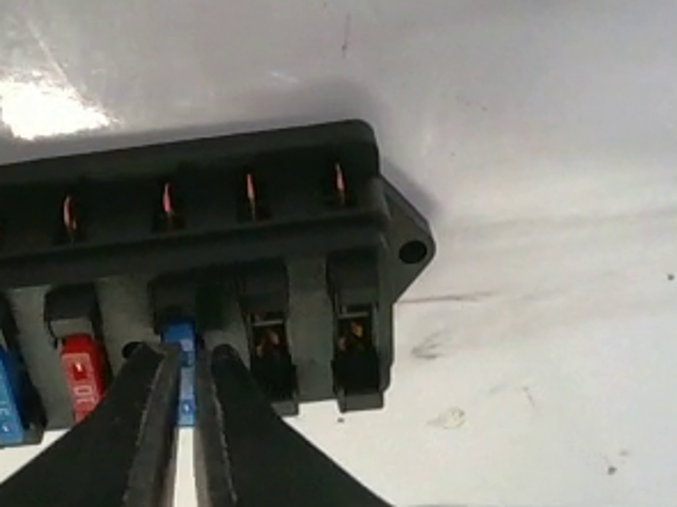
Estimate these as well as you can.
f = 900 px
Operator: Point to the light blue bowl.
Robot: Not in view
Operator: How much distance separates the camera from the spot at (143, 464), in millimetres?
Robot: 90 mm
Operator: depth of the fuse box at (150, 237)
(in millimetres)
Robot: 152 mm
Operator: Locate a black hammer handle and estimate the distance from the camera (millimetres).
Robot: Not in view
